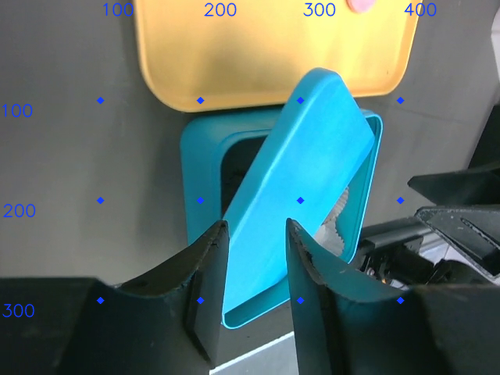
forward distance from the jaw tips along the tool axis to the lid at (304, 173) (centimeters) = 6.1
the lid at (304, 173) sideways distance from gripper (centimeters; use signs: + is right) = 3.3
